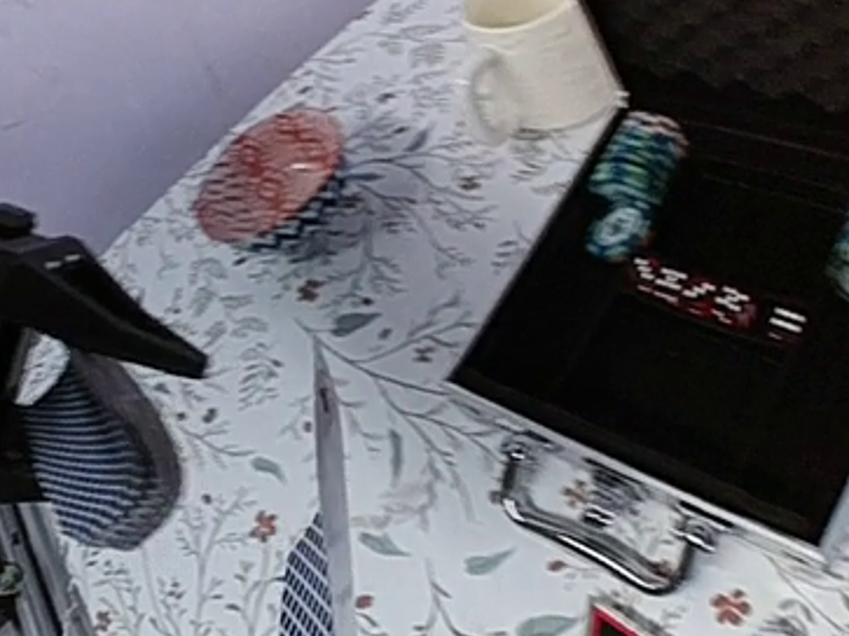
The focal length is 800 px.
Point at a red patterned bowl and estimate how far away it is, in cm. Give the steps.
Location: (270, 176)
Edge pixels: (215, 239), (329, 116)
Size in the image = sqrt((329 - 215)^2 + (239 - 116)^2) = 168 px
Physical size ≈ 11.5 cm
Distance = focal length * physical size / size in the image = 800 * 11.5 / 168 = 54.8 cm
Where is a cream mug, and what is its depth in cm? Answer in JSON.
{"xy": [541, 75], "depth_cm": 45.2}
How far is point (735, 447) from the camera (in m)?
0.322
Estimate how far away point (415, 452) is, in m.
0.423
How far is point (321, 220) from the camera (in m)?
0.511
